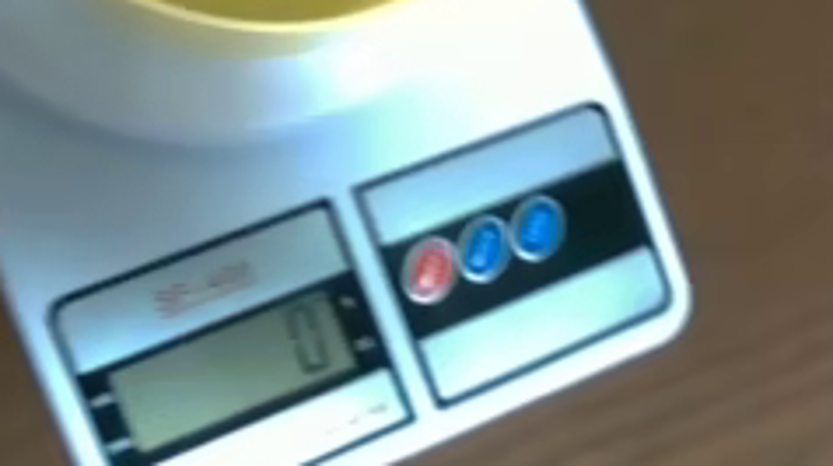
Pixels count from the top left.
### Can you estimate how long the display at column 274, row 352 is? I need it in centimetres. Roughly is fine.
5 centimetres

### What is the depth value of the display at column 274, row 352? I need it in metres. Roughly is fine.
0.26 metres

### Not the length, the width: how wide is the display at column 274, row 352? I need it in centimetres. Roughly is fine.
2 centimetres

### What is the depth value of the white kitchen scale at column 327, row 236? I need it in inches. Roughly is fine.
10 inches

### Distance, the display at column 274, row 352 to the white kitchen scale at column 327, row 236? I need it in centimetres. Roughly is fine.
3 centimetres

